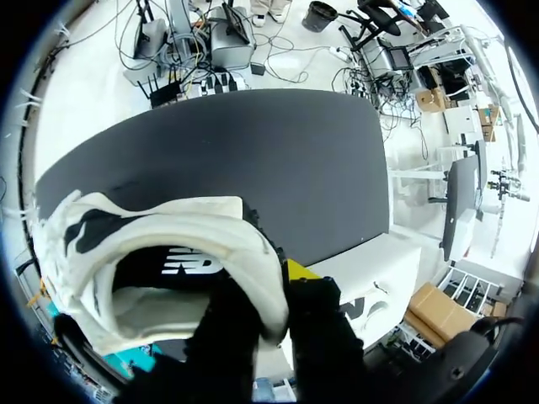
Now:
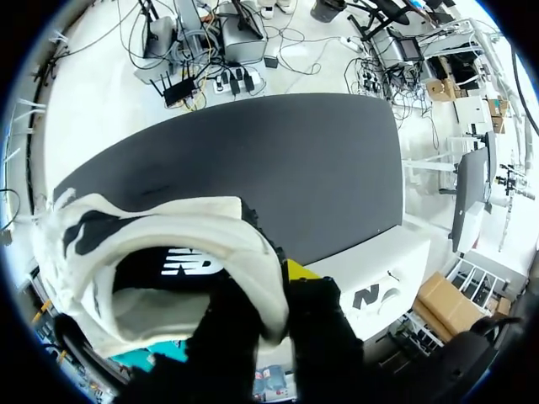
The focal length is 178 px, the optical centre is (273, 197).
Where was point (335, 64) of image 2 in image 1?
[323, 73]
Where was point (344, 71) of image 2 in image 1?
[331, 80]
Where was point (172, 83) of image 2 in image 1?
[158, 86]
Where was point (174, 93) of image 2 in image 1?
[160, 96]
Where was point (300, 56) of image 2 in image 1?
[288, 65]
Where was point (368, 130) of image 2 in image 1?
[349, 128]
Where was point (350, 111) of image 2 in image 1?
[330, 108]
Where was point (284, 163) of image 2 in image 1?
[253, 161]
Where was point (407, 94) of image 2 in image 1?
[395, 104]
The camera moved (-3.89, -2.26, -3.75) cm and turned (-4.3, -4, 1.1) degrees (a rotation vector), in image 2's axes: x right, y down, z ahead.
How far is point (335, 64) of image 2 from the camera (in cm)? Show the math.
Same point in image 1: (323, 73)
Lens distortion: too large to triangulate
Estimated depth ≈ 106.1 cm
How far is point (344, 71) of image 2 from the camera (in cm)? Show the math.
Same point in image 1: (331, 80)
Lens distortion: too large to triangulate
Estimated depth ≈ 108.1 cm
